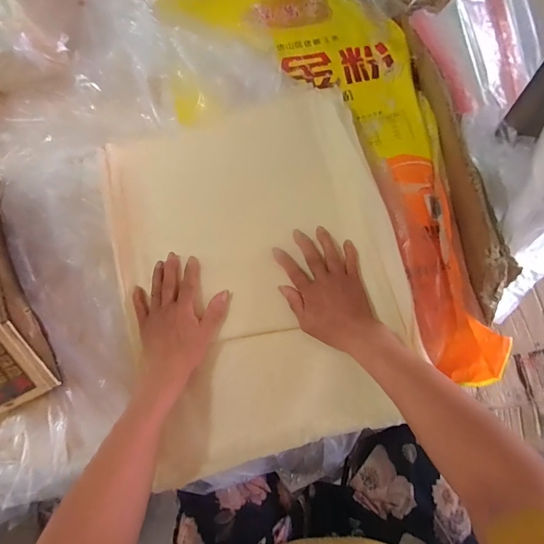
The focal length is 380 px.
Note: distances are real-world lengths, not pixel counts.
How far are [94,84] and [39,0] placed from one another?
0.167 m

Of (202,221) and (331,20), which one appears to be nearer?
(202,221)

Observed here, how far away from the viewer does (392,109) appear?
0.618m

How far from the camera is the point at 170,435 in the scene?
1.464 feet

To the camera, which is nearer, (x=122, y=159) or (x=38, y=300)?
(x=38, y=300)

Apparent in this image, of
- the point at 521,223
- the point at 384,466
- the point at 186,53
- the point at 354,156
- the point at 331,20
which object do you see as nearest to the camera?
the point at 521,223

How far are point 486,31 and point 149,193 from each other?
1.720 ft

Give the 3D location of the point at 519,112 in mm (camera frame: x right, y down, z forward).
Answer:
(282, -180, 439)

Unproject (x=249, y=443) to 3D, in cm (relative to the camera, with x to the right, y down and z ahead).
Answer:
(-2.7, 20.3, 44.0)

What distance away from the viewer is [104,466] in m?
0.357

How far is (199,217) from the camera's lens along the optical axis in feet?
1.878

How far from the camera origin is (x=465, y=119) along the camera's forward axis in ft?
1.541

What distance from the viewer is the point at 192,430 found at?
17.73 inches

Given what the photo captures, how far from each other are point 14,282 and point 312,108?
47.1cm

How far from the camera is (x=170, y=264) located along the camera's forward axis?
1.706ft

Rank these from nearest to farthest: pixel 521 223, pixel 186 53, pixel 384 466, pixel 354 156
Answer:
pixel 521 223 → pixel 384 466 → pixel 354 156 → pixel 186 53

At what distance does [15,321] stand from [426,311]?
1.628ft

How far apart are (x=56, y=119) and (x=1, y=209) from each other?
0.552ft

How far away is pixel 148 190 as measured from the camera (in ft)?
1.874

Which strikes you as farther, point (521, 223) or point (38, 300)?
point (38, 300)

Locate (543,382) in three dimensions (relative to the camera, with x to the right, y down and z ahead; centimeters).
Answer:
(58.7, 24.0, 80.4)

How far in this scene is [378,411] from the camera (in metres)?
0.437

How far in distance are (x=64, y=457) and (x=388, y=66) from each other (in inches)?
28.96
